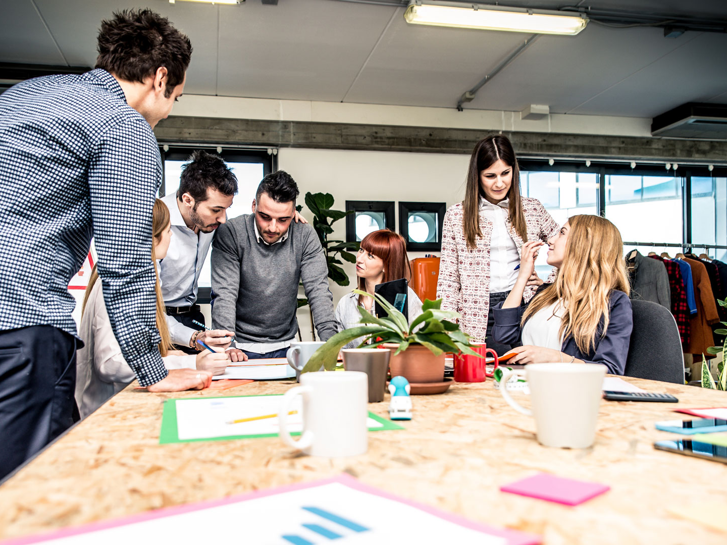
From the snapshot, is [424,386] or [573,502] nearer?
[573,502]

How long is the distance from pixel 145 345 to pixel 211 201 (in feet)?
5.08

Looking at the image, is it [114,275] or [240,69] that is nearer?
[114,275]

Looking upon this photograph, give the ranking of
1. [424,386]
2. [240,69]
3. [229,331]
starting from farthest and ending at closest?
[240,69], [229,331], [424,386]

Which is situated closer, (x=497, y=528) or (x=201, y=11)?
(x=497, y=528)

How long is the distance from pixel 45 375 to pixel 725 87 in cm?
595

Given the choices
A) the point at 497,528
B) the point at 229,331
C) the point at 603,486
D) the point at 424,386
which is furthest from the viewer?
the point at 229,331

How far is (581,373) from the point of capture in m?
0.69

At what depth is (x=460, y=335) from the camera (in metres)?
1.07

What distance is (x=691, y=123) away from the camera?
5.75m

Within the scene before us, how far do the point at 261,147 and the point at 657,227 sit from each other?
13.7 ft

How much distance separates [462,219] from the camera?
265 centimetres

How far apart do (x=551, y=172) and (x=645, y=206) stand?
1099mm

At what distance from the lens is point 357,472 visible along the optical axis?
0.62m

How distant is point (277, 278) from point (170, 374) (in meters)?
1.46

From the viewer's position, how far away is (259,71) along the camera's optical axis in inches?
184

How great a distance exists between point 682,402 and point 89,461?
0.97m

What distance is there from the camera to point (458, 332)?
108 cm

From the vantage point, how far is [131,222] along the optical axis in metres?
1.19

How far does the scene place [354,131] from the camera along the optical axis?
5.49 metres

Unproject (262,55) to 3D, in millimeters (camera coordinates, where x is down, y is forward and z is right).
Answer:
(-1641, 4377, -764)

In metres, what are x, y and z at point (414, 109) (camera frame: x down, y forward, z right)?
(-1.58, 5.65, 0.49)

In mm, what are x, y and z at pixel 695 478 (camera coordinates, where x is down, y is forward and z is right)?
(208, 599, 335)
